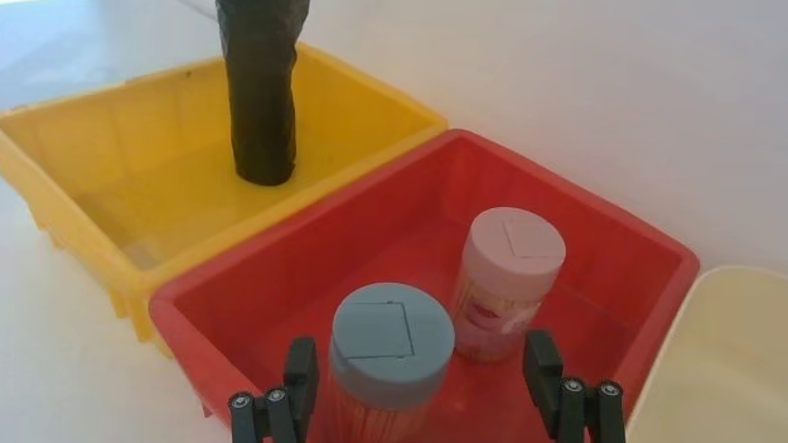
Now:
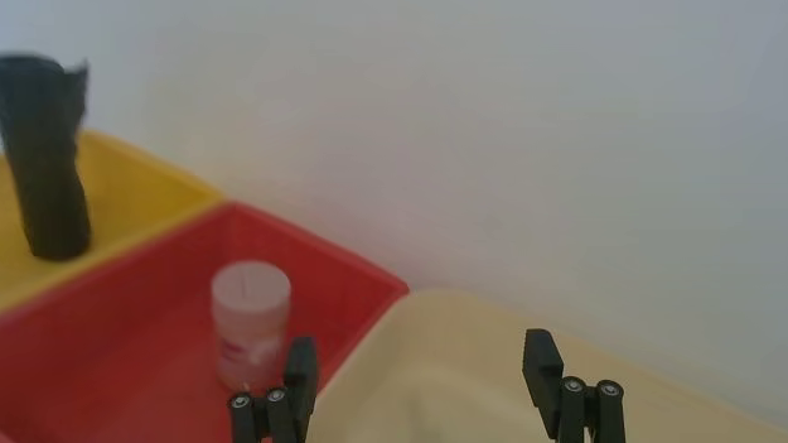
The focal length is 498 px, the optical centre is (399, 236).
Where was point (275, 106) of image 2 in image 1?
[500, 60]
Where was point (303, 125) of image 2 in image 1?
[531, 84]
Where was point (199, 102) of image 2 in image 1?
[406, 54]
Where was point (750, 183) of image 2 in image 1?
out of view
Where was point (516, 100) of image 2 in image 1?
out of view
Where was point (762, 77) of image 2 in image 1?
out of view
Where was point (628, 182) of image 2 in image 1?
out of view
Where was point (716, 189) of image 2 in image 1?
out of view
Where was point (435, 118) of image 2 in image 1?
[724, 80]
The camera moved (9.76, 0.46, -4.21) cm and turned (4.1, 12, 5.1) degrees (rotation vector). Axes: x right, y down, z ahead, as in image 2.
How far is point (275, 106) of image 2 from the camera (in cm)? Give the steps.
Match in image 1: (500, 60)
Lens distortion: small
With the camera's turn undone = (500, 60) rotated by (-4.1, -12, -5.1) degrees = (380, 98)
Parallax in x = 380 - 275 = 105 px
Pixels from centre = 380 - 399 = -19 px
Depth = (focal length · move right - pixels from centre · move ahead) / parallax = (498 · 9.76 - (-19) · (-4.21)) / 105 = (4860.48 - 79.99) / 105 = 4780.49 / 105 = 45.5 cm
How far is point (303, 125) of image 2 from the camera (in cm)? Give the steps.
Match in image 1: (531, 84)
Lens distortion: small
With the camera's turn undone = (531, 84) rotated by (-4.1, -12, -5.1) degrees = (411, 120)
Parallax in x = 411 - 303 = 108 px
Pixels from centre = 411 - 399 = 12 px
Depth = (focal length · move right - pixels from centre · move ahead) / parallax = (498 · 9.76 - 12 · (-4.21)) / 108 = (4860.48 - (-50.52)) / 108 = 4911 / 108 = 45.5 cm
